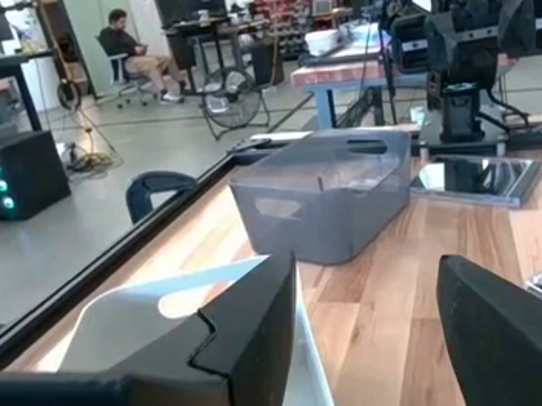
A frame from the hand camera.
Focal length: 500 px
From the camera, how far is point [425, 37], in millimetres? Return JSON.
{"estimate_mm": 544}
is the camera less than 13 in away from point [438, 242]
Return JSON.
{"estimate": false}
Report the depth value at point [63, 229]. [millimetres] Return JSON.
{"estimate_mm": 3159}
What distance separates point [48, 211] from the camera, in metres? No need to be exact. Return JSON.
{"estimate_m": 3.54}
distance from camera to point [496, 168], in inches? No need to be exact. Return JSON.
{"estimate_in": 24}
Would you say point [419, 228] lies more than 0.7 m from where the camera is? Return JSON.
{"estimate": false}
